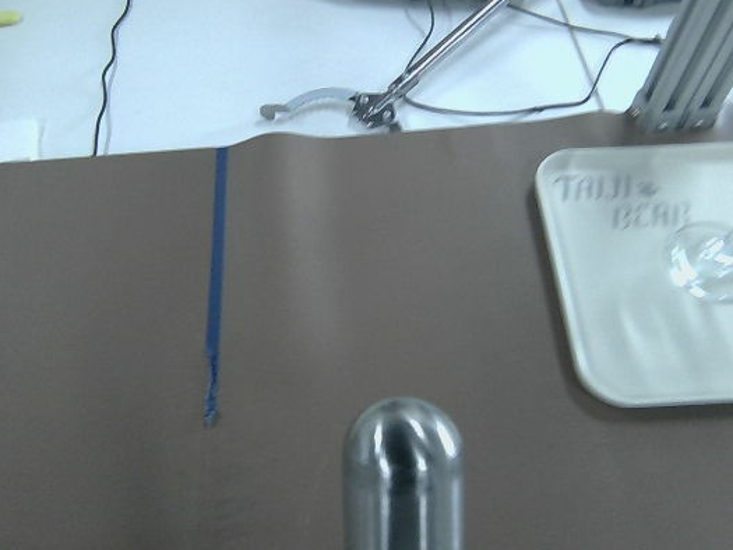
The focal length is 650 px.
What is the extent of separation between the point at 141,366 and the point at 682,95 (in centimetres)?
47.9

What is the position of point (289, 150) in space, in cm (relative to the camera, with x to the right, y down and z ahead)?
(-6.7, -10.9, 56.5)

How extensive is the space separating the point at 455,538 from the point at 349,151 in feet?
1.508

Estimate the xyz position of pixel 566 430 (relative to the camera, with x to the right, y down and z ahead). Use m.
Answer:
(0.132, 0.103, 0.433)

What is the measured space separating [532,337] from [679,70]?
252 mm

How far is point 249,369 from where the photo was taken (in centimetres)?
45.5

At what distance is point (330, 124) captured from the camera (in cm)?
72.6

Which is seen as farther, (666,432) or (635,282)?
(635,282)

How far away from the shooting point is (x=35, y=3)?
0.864 meters

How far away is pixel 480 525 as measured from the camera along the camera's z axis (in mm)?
400

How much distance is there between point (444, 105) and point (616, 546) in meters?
0.507

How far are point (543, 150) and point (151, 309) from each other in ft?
1.152

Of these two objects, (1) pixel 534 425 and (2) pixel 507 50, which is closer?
(1) pixel 534 425

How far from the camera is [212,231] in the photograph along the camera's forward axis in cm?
51.9

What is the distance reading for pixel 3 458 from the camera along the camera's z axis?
0.420 metres

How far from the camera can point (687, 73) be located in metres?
0.526

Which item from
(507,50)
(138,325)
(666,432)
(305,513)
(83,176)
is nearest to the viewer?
(305,513)

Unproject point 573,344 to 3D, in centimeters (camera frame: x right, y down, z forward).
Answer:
(14.4, 4.8, 45.7)

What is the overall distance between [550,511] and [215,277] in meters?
0.286

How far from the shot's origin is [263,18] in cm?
83.4

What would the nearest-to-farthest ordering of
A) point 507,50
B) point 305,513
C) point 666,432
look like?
point 305,513, point 666,432, point 507,50

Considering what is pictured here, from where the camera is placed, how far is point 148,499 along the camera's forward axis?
1.335ft

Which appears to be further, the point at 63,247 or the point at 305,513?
the point at 63,247
